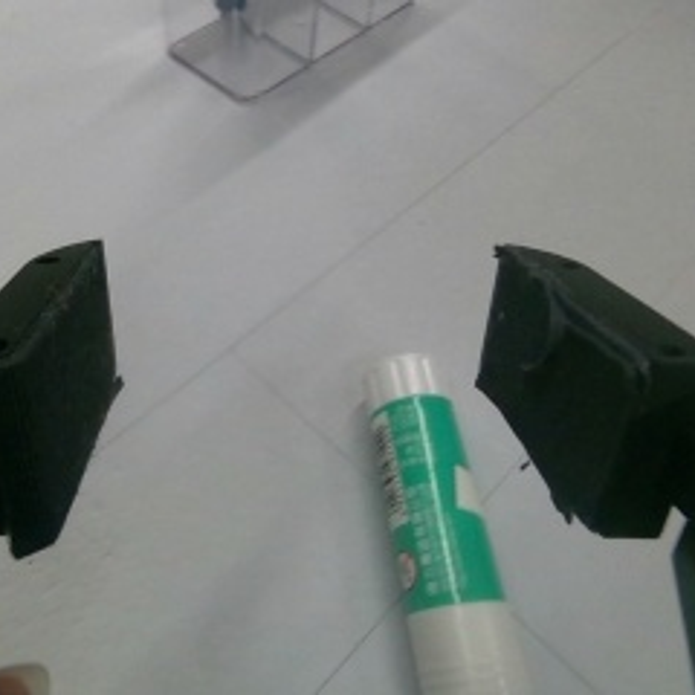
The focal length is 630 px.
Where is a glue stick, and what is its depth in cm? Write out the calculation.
Pixel: (458, 621)
Opposite edges: (395, 541), (483, 519)
Apparent size = sqrt((483 - 395)^2 + (541 - 519)^2) = 91 px
Physical size: about 2.3 cm
Distance = focal length * physical size / apparent size = 630 * 2.3 / 91 = 15.9 cm
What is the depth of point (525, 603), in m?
0.175
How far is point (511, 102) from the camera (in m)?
0.288
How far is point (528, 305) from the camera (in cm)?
9.7
